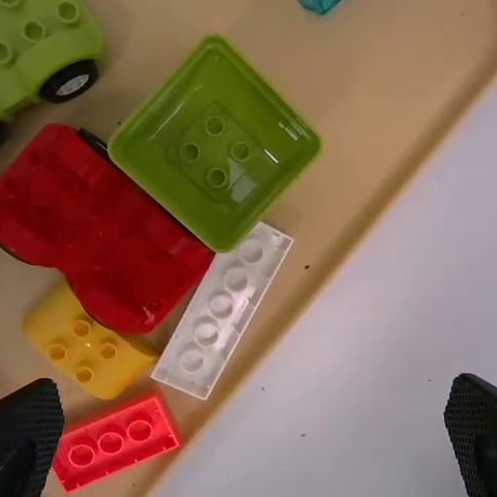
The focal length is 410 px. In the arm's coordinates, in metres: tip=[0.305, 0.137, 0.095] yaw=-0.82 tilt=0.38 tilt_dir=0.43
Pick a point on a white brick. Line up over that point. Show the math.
White brick: at (222, 311)
Going straight down, the gripper lands at: (228, 298)
Gap right in the picture ≈ -0.003 m
Gap up in the picture ≈ -0.006 m
Picture right, in the arm's axes = (cos(yaw), sin(yaw)) = (cos(-0.82), sin(-0.82)) = (0.682, -0.731)
Picture up, in the arm's axes = (-sin(yaw), cos(yaw)) = (0.731, 0.682)
Move = gap right * picture right + gap up * picture up = -0.003 * (0.682, -0.731) + (-0.006) * (0.731, 0.682) = (-0.006, -0.002) m
New position = tip + move = (0.305, 0.137) + (-0.006, -0.002) = (0.299, 0.135) m
Distance to move = sqrt((-0.006)^2 + (-0.002)^2) = 0.006 m
Already lined up (within 0.02 m)? 0.006 < 0.02, so yes
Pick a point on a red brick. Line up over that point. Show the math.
Red brick: at (117, 441)
Going straight down, the gripper lands at: (228, 298)
Gap right in the picture ≈ -0.060 m
Gap up in the picture ≈ -0.077 m
Picture right, in the arm's axes = (cos(yaw), sin(yaw)) = (cos(-0.82), sin(-0.82)) = (0.682, -0.731)
Picture up, in the arm's axes = (-sin(yaw), cos(yaw)) = (0.731, 0.682)
Move = gap right * picture right + gap up * picture up = -0.060 * (0.682, -0.731) + (-0.077) * (0.731, 0.682) = (-0.097, -0.009) m
New position = tip + move = (0.305, 0.137) + (-0.097, -0.009) = (0.208, 0.128) m
Distance to move = sqrt((-0.097)^2 + (-0.009)^2) = 0.097 m
Already lined up (within 0.02 m)? 0.097 >= 0.02, so no
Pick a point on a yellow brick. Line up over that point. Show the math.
Yellow brick: at (85, 346)
Going straight down, the gripper lands at: (228, 298)
Gap right in the picture ≈ -0.069 m
Gap up in the picture ≈ -0.019 m
Picture right, in the arm's axes = (cos(yaw), sin(yaw)) = (cos(-0.82), sin(-0.82)) = (0.682, -0.731)
Picture up, in the arm's axes = (-sin(yaw), cos(yaw)) = (0.731, 0.682)
Move = gap right * picture right + gap up * picture up = -0.069 * (0.682, -0.731) + (-0.019) * (0.731, 0.682) = (-0.061, 0.037) m
New position = tip + move = (0.305, 0.137) + (-0.061, 0.037) = (0.244, 0.174) m
Distance to move = sqrt((-0.061)^2 + 0.037^2) = 0.071 m
Already lined up (within 0.02 m)? 0.071 >= 0.02, so no
